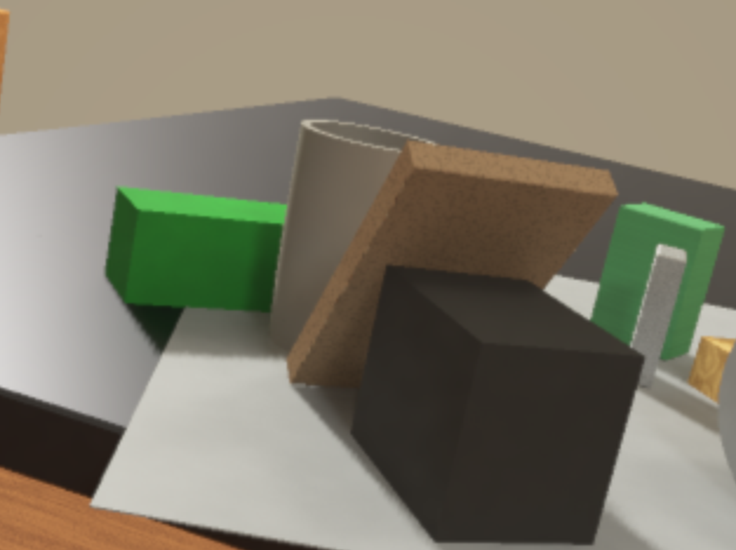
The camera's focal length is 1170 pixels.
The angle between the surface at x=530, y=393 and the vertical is 0°.
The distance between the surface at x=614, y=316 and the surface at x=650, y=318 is 7.3 centimeters.
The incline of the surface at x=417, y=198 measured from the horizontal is 55°.
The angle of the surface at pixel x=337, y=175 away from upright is 0°.
